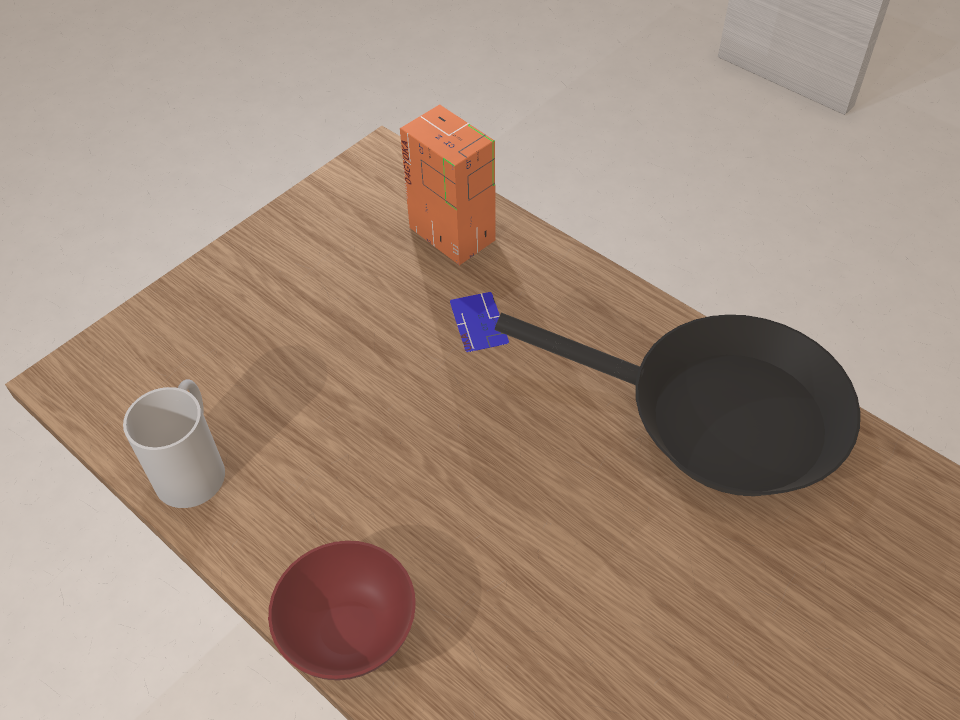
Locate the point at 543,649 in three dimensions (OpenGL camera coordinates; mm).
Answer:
(61, -278, -962)

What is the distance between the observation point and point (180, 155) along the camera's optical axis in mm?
2592

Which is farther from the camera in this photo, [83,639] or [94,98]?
[94,98]

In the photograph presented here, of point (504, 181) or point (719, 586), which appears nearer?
point (719, 586)

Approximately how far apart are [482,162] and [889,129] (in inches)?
71.36

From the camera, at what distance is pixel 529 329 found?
112.1 centimetres

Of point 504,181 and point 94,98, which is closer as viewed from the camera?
point 504,181

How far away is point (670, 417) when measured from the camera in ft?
3.681

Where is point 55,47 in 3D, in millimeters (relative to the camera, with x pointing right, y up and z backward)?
(-1228, 904, -2898)

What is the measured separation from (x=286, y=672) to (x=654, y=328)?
0.956 m

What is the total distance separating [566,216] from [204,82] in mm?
1120

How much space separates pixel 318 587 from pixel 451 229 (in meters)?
0.476

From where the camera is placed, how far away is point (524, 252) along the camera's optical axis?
129.1 cm

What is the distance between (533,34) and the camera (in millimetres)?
2896

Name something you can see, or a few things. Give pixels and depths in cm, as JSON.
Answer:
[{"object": "mug", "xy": [180, 462], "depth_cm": 100.3}, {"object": "card", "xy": [478, 321], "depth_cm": 121.9}]

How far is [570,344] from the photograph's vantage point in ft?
3.669

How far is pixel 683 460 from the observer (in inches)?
42.78

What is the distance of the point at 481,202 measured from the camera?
123.1 cm
